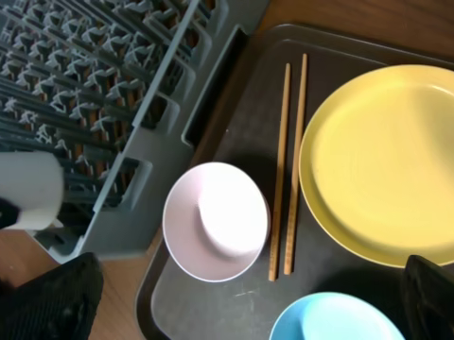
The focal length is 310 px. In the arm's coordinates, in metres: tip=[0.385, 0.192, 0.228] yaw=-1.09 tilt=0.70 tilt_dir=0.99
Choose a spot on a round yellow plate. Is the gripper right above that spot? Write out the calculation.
Round yellow plate: at (415, 164)
Where the gripper would land: (333, 240)
Error right in the picture ≈ 0.076 m
Error up in the picture ≈ 0.072 m
Picture right, in the arm's axes = (cos(yaw), sin(yaw)) = (cos(-1.09), sin(-1.09)) = (0.462, -0.887)
Picture up, in the arm's axes = (-sin(yaw), cos(yaw)) = (0.887, 0.462)
Move = error right * picture right + error up * picture up = 0.076 * (0.462, -0.887) + 0.072 * (0.887, 0.462) = (0.099, -0.034) m
New position = tip + move = (0.385, 0.192) + (0.099, -0.034) = (0.484, 0.158) m
Length of the move = sqrt(0.099^2 + (-0.034)^2) = 0.105 m
Lined up (within 0.02 m)? 0.105 >= 0.02, so no
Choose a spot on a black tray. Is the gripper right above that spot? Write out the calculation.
Black tray: at (190, 308)
Where the gripper would land: (333, 240)
Error right in the picture ≈ -0.168 m
Error up in the picture ≈ -0.084 m
Picture right, in the arm's axes = (cos(yaw), sin(yaw)) = (cos(-1.09), sin(-1.09)) = (0.462, -0.887)
Picture up, in the arm's axes = (-sin(yaw), cos(yaw)) = (0.887, 0.462)
Move = error right * picture right + error up * picture up = -0.168 * (0.462, -0.887) + (-0.084) * (0.887, 0.462) = (-0.152, 0.110) m
New position = tip + move = (0.385, 0.192) + (-0.152, 0.110) = (0.233, 0.302) m
Length of the move = sqrt((-0.152)^2 + 0.110^2) = 0.188 m
Lined up (within 0.02 m)? 0.188 >= 0.02, so no
